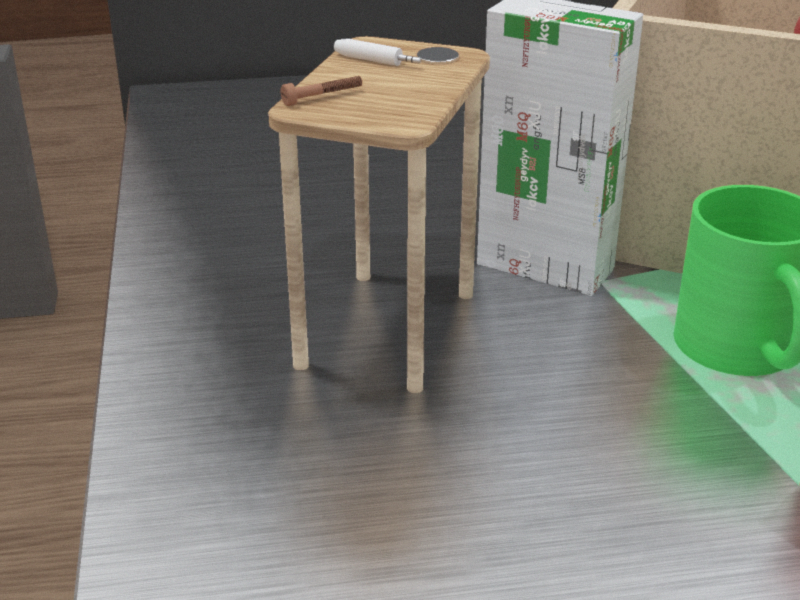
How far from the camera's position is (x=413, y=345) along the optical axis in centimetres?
64.0

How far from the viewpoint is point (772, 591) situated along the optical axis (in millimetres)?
527

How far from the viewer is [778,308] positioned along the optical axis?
2.121ft

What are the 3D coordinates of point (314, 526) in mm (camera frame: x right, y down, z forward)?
(-43, 113, 564)

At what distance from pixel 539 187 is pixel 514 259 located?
5.9cm

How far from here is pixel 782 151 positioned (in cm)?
70.2

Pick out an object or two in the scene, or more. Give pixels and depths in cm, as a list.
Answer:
- coin (438, 55): 65.7 cm
- bolt (317, 89): 60.0 cm

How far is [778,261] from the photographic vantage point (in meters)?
0.629

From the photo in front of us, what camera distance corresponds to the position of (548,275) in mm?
757

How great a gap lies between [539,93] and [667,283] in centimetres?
16.2

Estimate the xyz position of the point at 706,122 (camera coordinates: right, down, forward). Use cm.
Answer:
(19.2, -11.1, 71.2)

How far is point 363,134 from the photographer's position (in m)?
0.571

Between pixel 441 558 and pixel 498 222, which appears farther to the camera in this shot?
pixel 498 222

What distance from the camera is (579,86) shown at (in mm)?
681

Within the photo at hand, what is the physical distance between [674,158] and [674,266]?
79mm

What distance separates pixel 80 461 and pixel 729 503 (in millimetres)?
1624

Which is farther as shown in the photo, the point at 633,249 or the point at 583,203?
the point at 633,249

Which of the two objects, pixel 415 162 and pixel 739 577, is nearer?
pixel 739 577
